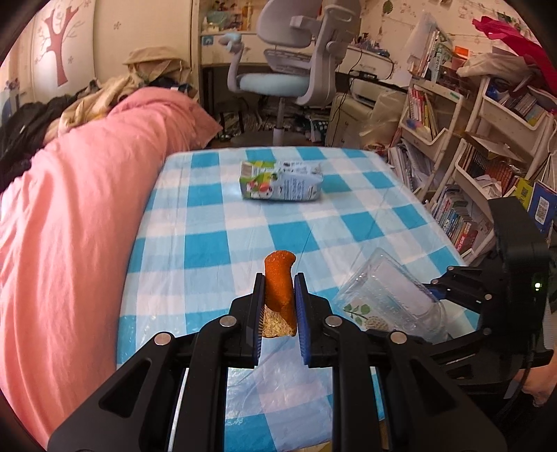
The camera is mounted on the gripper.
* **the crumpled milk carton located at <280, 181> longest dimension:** 5 inches
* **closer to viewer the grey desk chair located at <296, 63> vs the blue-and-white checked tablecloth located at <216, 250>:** the blue-and-white checked tablecloth
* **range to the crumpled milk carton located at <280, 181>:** 12 inches
